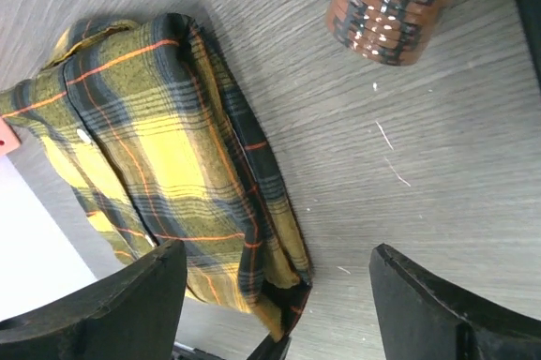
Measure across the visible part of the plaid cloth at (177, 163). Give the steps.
Actual size ≈ 27.2 cm
Opposite edges: (69, 30), (300, 314)
Size in pixels = √((300 − 69)² + (314 − 30)²) = 366 px
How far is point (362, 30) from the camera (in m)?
0.136
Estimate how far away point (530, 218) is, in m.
0.179
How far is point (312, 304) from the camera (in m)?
0.334
